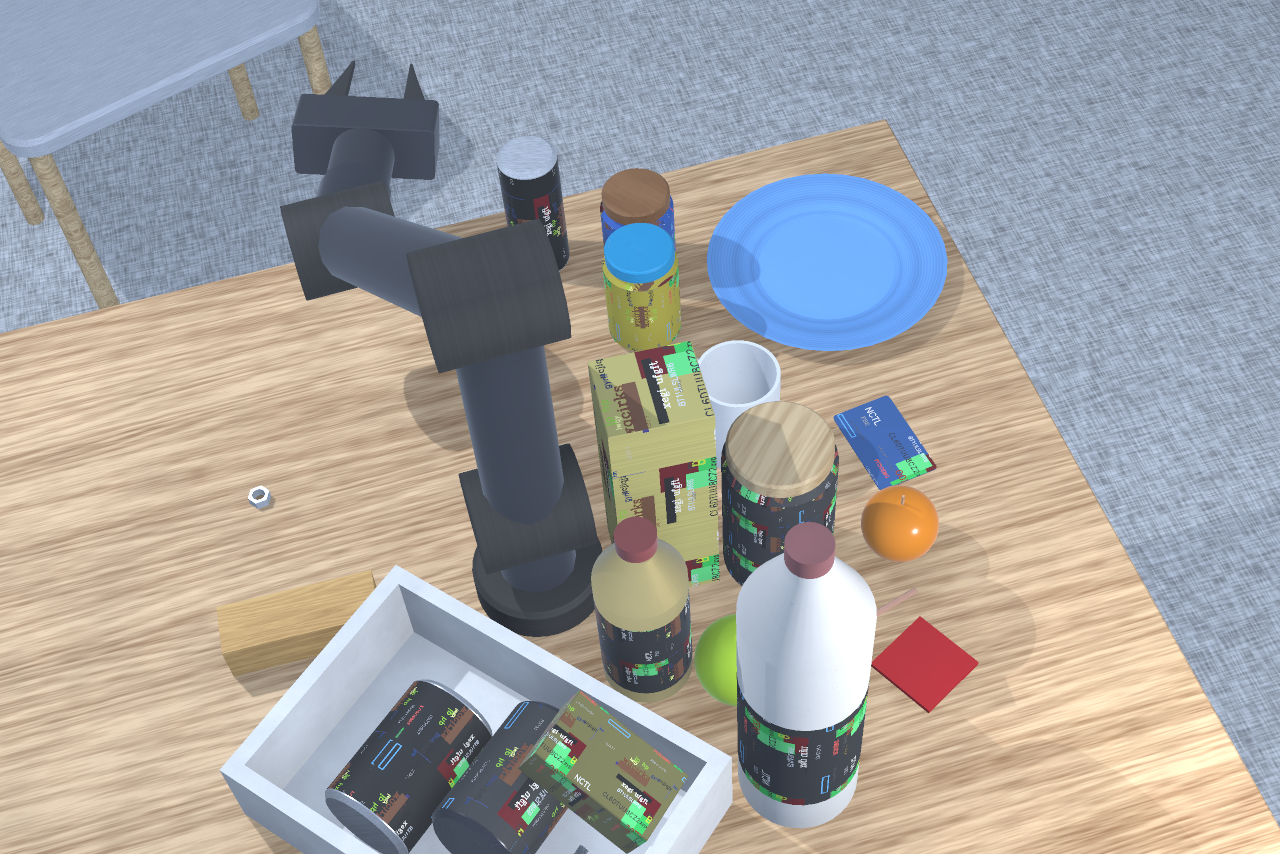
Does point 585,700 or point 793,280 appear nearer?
point 585,700

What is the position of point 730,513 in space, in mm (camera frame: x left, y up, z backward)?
(-68, -65, -1261)

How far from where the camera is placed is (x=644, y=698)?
1.271m

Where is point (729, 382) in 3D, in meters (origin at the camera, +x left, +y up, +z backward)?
(-0.075, 0.037, -1.409)

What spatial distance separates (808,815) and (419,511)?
41.9 centimetres

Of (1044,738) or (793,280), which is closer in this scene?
(1044,738)

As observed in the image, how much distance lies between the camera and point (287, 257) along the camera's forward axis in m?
2.544

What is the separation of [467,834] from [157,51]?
53.12 inches

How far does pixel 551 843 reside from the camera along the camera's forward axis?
1.208 m

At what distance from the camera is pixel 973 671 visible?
1.277 metres

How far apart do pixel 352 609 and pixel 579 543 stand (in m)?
0.192

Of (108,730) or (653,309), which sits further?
(653,309)

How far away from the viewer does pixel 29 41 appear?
2166mm

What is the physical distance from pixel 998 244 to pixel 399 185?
92.7 centimetres

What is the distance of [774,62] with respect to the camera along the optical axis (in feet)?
9.026

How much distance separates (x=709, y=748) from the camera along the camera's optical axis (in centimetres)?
116.8

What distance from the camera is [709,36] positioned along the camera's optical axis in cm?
279.8
